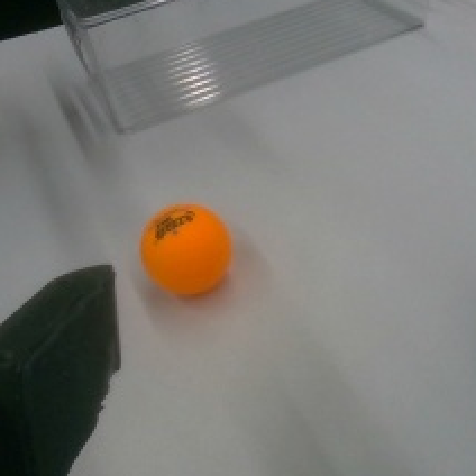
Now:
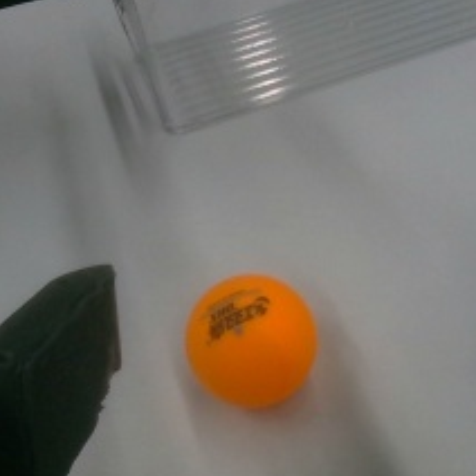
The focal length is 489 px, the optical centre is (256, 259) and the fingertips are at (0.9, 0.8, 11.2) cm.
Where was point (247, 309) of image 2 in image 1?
[180, 218]
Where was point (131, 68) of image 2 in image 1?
[85, 89]
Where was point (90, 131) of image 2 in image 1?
[56, 137]
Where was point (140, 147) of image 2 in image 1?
[97, 146]
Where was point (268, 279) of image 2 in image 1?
[200, 207]
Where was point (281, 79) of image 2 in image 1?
[206, 90]
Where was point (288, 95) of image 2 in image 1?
[212, 101]
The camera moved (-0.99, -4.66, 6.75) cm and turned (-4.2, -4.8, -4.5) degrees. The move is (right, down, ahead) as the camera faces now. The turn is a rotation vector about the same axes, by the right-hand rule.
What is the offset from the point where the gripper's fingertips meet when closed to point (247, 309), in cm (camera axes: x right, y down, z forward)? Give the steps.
Same point in image 1: (180, 218)
Lens distortion: small
With the camera's turn undone = (180, 218) rotated by (4.2, 4.8, 4.5) degrees = (226, 178)
Shift in y = 178 - 309 = -131 px
Pixels from centre = 178 - 259 = -81 px
Depth = (focal length * move down - pixels from centre * move ahead) / shift = (489 * (-4.66) - (-81) * 6.75) / (-131) = (-2278.74 - (-546.75)) / (-131) = -1731.99 / (-131) = 13.2 cm
Right of the camera = (x - centre x) * depth / focal length = (247 - 256) * 13.2 / 489 = -0.2 cm
Down from the camera = (y - centre y) * depth / focal length = (309 - 259) * 13.2 / 489 = 1.3 cm
Offset = (right, down, depth) - fingertips = (-0.2, 1.3, 13.2) - (0.9, 0.8, 11.2) = (-1.1, 0.5, 2.0) cm
Is that point where the fingertips would close? no
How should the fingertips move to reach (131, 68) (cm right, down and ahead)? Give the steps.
Same point in image 1: (85, 89)
Lens distortion: small
With the camera's turn undone = (85, 89) rotated by (4.2, 4.8, 4.5) degrees = (141, 41)
Shift in y = 41 - 68 = -27 px
Pixels from centre = 41 - 259 = -218 px
Depth = (focal length * move down - pixels from centre * move ahead) / shift = (489 * (-4.66) - (-218) * 6.75) / (-27) = (-2278.74 - (-1471.5)) / (-27) = -807.24 / (-27) = 29.9 cm
Right of the camera = (x - centre x) * depth / focal length = (131 - 256) * 29.9 / 489 = -7.6 cm
Down from the camera = (y - centre y) * depth / focal length = (68 - 259) * 29.9 / 489 = -11.7 cm
Offset = (right, down, depth) - fingertips = (-7.6, -11.7, 29.9) - (0.9, 0.8, 11.2) = (-8.5, -12.5, 18.7) cm
Is that point where the fingertips would close? no
